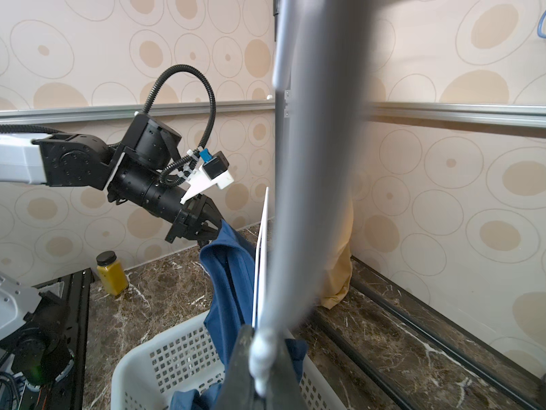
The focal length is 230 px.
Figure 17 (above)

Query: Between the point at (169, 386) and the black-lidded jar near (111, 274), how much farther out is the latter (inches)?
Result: 6.6 inches
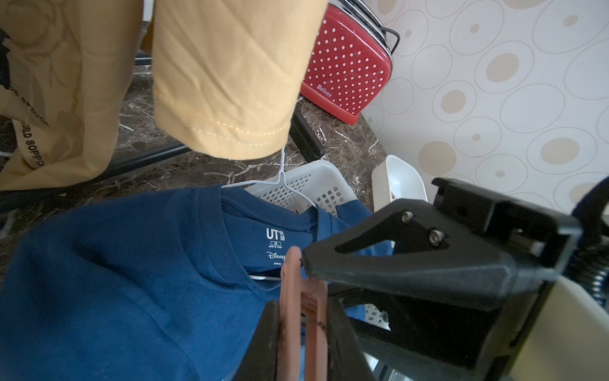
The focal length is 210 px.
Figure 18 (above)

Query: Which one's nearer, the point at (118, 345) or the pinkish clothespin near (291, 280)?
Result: the pinkish clothespin near (291, 280)
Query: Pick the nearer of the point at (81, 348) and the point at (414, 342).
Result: the point at (414, 342)
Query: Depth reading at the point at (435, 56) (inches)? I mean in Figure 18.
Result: 23.4 inches
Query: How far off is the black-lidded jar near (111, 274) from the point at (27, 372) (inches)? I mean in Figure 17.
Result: 8.6 inches
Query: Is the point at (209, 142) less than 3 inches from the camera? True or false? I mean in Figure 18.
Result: false
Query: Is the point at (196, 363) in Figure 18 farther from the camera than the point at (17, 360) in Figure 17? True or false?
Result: false
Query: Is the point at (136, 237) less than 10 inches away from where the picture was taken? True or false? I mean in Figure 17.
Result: false
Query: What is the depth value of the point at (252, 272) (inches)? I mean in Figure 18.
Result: 8.7 inches
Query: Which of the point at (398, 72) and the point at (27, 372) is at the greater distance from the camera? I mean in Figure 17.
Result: the point at (398, 72)
